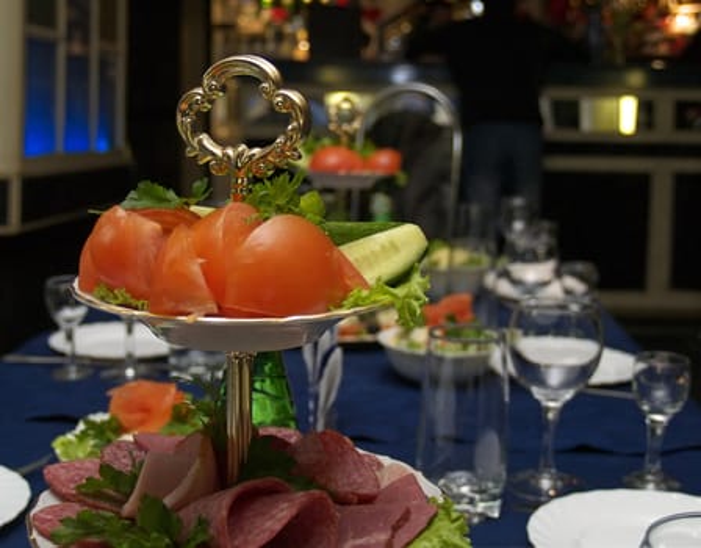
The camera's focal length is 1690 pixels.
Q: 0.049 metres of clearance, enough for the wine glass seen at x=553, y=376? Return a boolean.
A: False
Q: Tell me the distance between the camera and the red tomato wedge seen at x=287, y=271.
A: 1.06 metres
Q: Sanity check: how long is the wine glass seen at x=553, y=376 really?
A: 0.20 metres
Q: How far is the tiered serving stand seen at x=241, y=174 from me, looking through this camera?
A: 1.13 metres
